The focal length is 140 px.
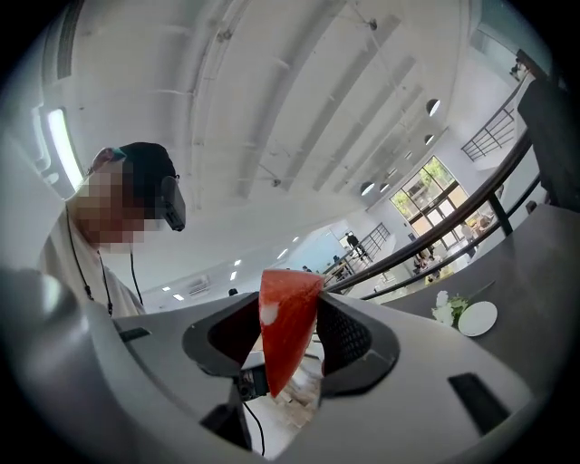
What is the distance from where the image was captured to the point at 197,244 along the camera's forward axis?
1989 millimetres

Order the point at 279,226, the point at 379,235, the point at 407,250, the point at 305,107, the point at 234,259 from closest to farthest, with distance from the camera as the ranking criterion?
the point at 407,250
the point at 305,107
the point at 234,259
the point at 279,226
the point at 379,235

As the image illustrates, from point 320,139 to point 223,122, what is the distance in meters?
1.73

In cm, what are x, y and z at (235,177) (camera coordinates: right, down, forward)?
(-89.8, -82.1, 202.1)

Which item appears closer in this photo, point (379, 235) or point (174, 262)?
point (174, 262)

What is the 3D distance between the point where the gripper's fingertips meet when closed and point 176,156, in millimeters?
1957

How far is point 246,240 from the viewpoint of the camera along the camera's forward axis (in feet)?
7.99

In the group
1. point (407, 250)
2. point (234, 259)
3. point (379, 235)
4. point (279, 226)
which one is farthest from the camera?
point (379, 235)

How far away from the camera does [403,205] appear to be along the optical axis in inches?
161.71

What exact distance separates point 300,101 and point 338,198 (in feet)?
10.18

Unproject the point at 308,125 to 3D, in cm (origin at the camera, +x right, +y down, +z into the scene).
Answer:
(28.0, -171.3, 195.9)

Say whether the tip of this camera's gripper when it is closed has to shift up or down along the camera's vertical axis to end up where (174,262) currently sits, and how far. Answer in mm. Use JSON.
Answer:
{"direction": "down", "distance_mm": 466}

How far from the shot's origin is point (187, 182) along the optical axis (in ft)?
5.03

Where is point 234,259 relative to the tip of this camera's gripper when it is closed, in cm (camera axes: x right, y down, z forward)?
(-97.3, 47.4, 211.2)

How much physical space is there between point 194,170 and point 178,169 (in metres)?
0.20

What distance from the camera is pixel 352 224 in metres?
4.18

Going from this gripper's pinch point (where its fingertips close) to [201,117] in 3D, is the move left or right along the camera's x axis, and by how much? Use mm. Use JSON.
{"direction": "left", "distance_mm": 907}

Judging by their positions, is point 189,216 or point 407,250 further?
point 189,216

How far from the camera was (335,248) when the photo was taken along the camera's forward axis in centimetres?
456.0

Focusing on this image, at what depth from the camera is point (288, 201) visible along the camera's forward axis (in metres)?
3.21

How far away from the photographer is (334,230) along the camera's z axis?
15.409 feet

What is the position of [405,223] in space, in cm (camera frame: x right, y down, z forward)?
(391.2, -18.6, 393.7)

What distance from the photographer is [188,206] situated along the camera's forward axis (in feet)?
5.96

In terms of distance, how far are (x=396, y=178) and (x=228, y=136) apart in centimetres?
477.7

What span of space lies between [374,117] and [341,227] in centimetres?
333.1

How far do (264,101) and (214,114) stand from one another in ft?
2.02

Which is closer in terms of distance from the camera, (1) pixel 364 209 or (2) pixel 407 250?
(2) pixel 407 250
